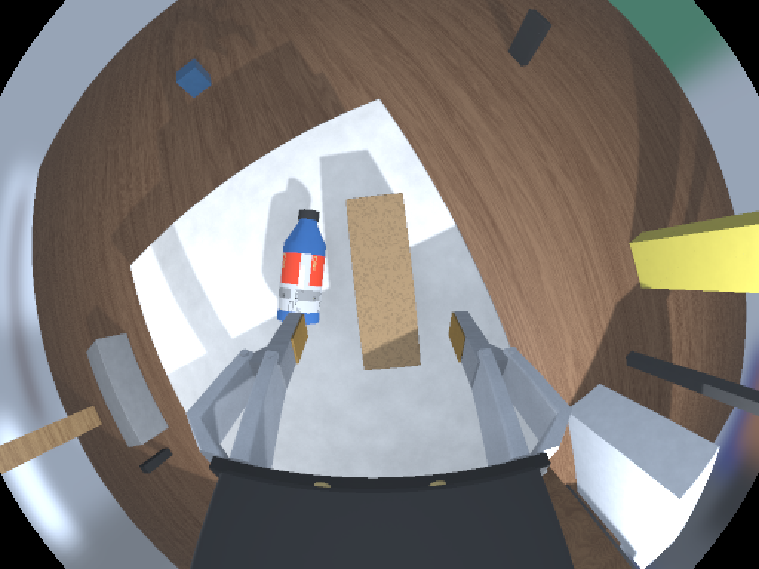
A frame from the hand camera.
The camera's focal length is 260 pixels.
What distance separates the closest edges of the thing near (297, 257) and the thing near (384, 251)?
about 38 millimetres
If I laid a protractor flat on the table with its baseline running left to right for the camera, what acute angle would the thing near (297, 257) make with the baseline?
about 84 deg
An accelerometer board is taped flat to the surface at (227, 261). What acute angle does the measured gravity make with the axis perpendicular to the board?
about 0 deg
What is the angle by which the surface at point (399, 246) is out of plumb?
about 90 deg
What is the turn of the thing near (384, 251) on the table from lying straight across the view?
about 84 deg
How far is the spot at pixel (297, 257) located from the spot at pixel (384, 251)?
about 112 millimetres
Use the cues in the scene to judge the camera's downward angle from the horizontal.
about 87 deg
